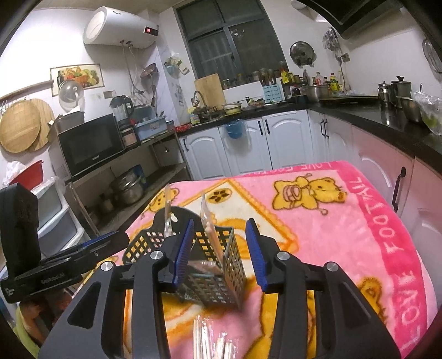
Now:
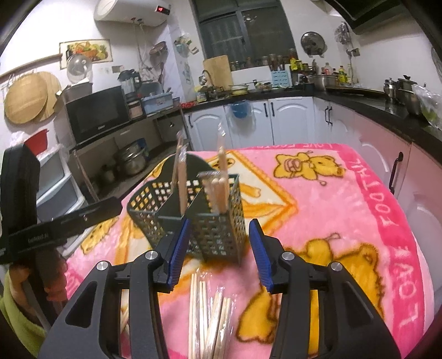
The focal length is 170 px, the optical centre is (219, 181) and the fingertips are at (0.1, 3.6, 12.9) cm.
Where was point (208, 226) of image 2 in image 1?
[205, 282]
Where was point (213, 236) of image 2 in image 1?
[211, 290]
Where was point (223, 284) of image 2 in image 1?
[224, 329]
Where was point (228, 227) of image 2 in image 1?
[225, 285]
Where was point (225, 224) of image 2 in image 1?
[221, 281]
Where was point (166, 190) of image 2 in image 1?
[160, 239]
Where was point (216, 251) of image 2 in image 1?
[216, 300]
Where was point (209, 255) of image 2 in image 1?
[209, 302]
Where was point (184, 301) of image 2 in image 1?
[188, 346]
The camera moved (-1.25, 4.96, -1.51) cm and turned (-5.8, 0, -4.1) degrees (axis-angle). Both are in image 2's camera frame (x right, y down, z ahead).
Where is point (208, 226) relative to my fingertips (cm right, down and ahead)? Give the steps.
Match in image 1: (205, 282)
Lens distortion: too large to triangulate
Depth ≈ 21.2 cm
Right of the camera ≈ -1.4 cm
Down from the camera ≈ 5.8 cm
From the fingertips = (right, down, depth) - fingertips = (-1.4, 5.8, 21.2) - (0.1, 3.6, 12.9) = (-1.5, 2.2, 8.3) cm
Between the fingers? no
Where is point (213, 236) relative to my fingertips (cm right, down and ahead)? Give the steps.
Match in image 1: (211, 290)
Lens distortion: too large to triangulate
Depth ≈ 22.1 cm
Right of the camera ≈ -0.8 cm
Down from the camera ≈ 7.4 cm
From the fingertips = (right, down, depth) - fingertips = (-0.8, 7.4, 22.1) - (0.1, 3.6, 12.9) = (-0.9, 3.8, 9.2) cm
Between the fingers? no
